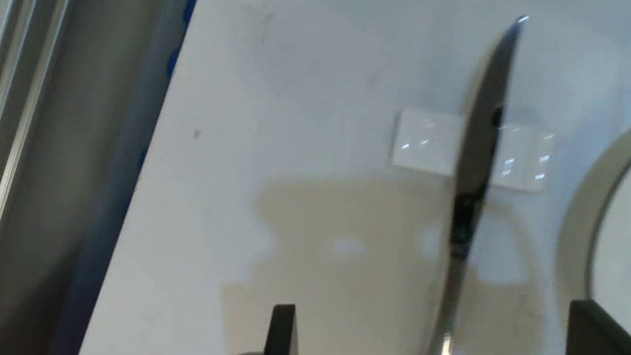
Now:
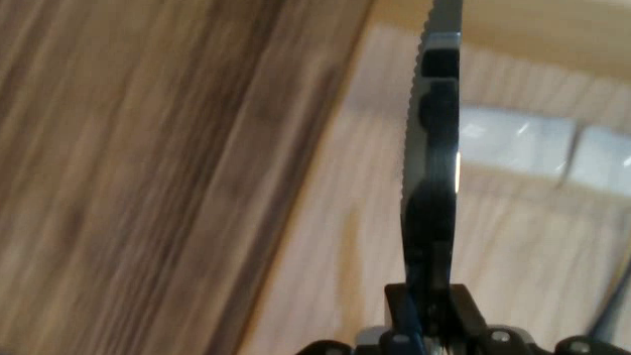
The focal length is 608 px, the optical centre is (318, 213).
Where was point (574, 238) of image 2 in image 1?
out of view
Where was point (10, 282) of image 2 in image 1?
out of view
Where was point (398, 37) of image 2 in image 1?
out of view
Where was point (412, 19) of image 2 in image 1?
out of view
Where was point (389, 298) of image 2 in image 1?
on the gripper
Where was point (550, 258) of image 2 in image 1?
out of view
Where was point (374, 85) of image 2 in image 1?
out of view
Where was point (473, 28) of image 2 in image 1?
out of view
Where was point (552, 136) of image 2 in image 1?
out of view
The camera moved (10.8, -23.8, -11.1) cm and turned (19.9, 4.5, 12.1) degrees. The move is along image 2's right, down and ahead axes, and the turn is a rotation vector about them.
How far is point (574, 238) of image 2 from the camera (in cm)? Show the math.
In image 1: out of view, so can't triangulate
Depth ≈ 43.4 cm
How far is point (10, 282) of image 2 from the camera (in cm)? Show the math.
In image 1: out of view, so can't triangulate
Depth ≈ 39.8 cm
